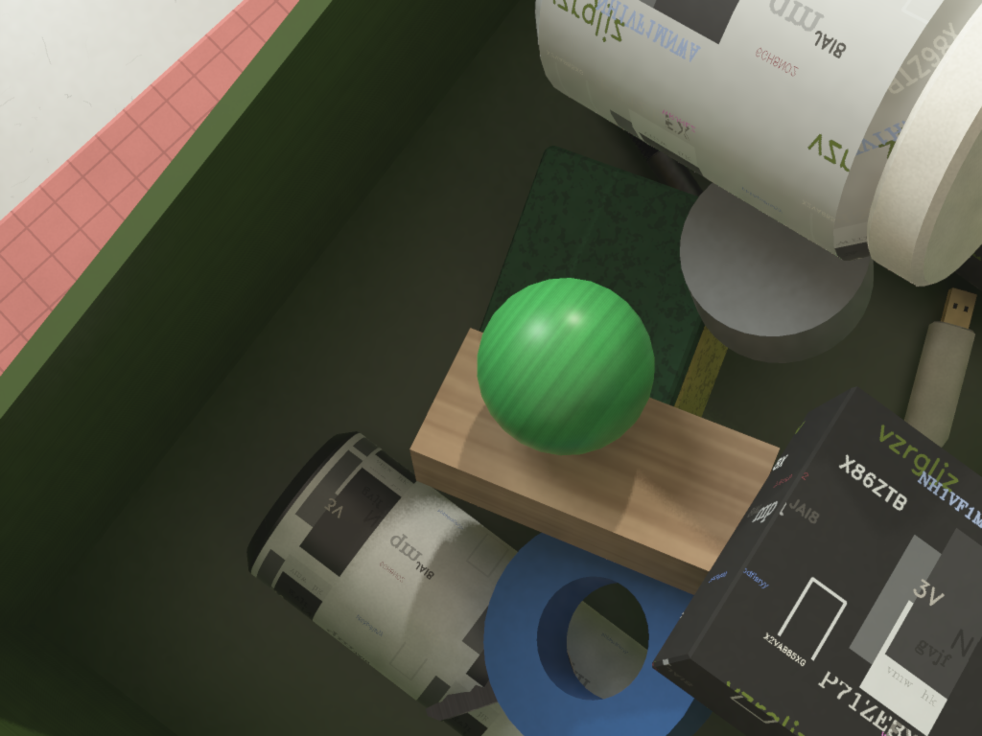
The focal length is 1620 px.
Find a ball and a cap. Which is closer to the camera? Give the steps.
Ball: pixel (565, 366), depth ≈ 37.0 cm
Cap: pixel (768, 282), depth ≈ 41.6 cm
Compare the depths: 37.0 < 41.6
Answer: ball
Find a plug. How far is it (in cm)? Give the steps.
Pixel: (943, 368)
Edge pixels: (919, 360), (965, 371)
Size in pixels = sqrt((965 - 919)^2 + (371 - 360)^2) = 47 px
Actual size ≈ 1.4 cm
Distance from the camera = focal length * actual size / size in pixels = 1620 * 1.4 / 47 = 48.3 cm
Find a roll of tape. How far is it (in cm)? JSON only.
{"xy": [542, 656], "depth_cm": 43.1}
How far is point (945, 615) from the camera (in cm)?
37.0
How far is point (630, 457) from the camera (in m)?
0.404
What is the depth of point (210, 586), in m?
0.512
